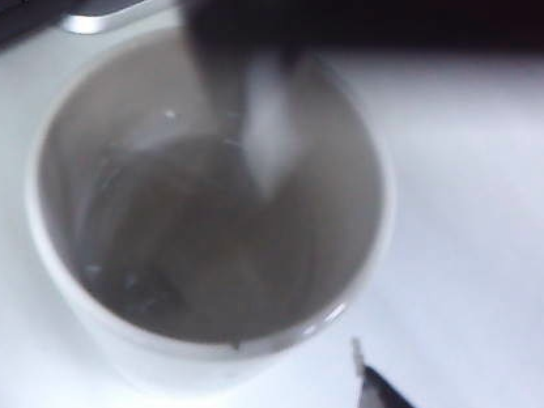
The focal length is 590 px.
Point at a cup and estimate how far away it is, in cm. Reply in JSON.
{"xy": [144, 97], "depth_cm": 16.5}
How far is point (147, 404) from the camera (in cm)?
22.4
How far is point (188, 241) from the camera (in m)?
0.239
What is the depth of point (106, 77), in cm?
15.0
